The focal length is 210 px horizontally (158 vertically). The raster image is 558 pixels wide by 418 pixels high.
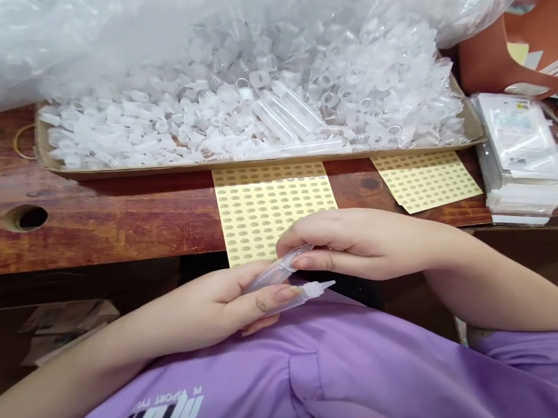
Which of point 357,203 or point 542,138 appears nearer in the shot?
point 357,203

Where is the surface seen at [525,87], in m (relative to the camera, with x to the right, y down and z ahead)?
(0.338, -0.218, 0.298)

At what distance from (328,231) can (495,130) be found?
0.319 meters

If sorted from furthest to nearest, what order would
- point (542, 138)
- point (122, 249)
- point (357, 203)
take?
point (542, 138)
point (357, 203)
point (122, 249)

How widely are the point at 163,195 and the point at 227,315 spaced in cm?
15.9

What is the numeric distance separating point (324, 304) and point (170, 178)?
0.232 metres

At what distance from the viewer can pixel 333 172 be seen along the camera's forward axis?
0.252 metres

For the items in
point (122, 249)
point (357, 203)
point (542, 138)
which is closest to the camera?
point (122, 249)

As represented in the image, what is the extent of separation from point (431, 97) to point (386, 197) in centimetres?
17.1

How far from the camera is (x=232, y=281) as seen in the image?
0.145m

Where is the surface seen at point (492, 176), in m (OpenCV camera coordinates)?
(0.266, -0.054, 0.263)

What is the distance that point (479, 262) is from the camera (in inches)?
5.65

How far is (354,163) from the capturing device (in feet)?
0.860

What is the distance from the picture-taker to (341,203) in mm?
239

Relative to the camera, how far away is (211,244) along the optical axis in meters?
0.205

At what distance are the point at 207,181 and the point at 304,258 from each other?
15.0cm

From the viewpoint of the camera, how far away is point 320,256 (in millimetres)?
139

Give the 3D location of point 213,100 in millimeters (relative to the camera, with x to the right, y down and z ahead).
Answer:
(-64, -142, 225)

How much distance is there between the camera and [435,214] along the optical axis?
25.4cm

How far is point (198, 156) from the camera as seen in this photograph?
22.0 cm

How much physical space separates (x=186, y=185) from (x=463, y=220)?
0.328 m

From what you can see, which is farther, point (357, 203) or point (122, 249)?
point (357, 203)
